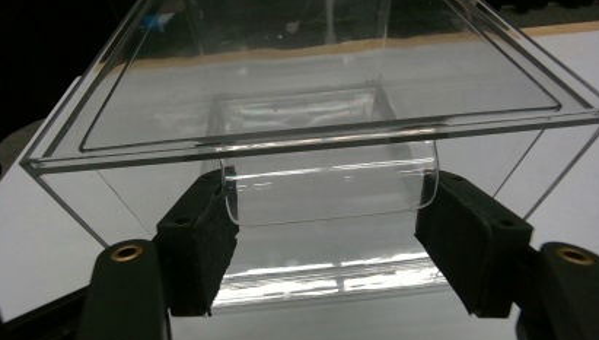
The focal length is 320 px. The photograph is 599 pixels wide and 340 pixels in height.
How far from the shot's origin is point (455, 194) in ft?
0.271

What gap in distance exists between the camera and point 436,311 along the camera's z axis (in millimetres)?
160

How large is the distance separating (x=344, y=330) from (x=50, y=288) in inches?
6.58

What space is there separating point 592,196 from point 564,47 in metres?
0.197

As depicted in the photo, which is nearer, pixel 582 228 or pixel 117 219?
pixel 117 219

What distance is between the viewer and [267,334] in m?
0.158

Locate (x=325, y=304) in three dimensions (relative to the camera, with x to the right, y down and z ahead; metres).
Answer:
(0.014, 0.071, 0.166)

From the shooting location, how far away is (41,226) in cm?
20.6

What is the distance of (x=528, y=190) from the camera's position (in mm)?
88

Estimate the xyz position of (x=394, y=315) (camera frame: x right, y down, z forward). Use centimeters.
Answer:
(4.8, 7.4, 16.0)

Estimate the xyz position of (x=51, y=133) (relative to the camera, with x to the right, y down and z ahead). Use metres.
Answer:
(-0.071, -0.010, 0.090)

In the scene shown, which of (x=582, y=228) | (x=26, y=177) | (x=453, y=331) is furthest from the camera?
(x=26, y=177)

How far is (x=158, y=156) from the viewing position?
0.225 ft

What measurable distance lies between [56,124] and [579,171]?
287mm

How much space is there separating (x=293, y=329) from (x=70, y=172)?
0.405 ft

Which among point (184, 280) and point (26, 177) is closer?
point (184, 280)

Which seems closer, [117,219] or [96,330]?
[96,330]

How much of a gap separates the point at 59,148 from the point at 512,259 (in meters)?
0.119

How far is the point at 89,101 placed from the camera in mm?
88

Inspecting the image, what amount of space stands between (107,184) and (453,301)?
0.547 feet

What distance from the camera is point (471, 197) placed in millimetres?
81

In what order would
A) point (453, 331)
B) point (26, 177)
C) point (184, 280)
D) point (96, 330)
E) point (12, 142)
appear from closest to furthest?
point (96, 330)
point (184, 280)
point (453, 331)
point (26, 177)
point (12, 142)

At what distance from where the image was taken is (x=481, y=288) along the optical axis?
73 millimetres
